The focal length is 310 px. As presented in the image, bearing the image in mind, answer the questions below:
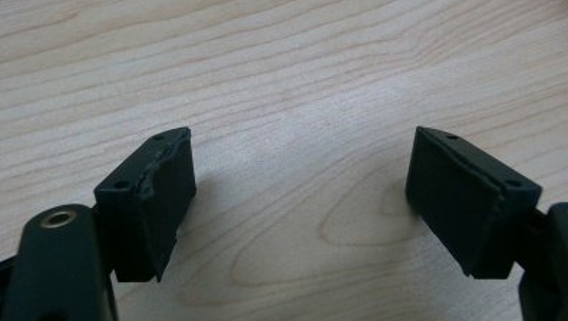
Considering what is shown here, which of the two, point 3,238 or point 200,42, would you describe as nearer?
point 3,238

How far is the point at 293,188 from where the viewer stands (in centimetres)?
10.4

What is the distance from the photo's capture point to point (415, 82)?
12.3 cm

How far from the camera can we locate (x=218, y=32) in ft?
0.43

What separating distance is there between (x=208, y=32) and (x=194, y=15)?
0.042 ft

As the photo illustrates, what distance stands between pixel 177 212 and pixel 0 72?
0.10m

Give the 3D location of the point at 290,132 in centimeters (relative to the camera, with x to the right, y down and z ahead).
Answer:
(0.2, -1.0, 11.2)

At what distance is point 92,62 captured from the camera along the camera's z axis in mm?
123

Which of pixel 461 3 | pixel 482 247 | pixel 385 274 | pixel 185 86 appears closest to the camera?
pixel 482 247

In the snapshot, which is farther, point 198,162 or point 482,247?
point 198,162

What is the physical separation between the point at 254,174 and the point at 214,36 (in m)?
0.07

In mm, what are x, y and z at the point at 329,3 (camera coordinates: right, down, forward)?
(21, -72, 141)

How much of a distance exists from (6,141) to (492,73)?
0.19 metres

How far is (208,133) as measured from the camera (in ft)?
0.36

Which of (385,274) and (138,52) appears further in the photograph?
(138,52)

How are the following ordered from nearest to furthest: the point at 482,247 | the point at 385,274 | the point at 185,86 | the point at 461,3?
the point at 482,247
the point at 385,274
the point at 185,86
the point at 461,3

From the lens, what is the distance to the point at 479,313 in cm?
9.0

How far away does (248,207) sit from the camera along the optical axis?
0.10 metres

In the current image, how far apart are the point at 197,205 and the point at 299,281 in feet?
0.13

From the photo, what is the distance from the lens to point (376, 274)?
9.3cm

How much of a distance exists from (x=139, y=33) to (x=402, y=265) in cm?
13.5

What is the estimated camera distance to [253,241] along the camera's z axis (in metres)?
0.10

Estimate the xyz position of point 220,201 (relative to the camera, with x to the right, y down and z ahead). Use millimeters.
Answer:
(-21, 13, 101)
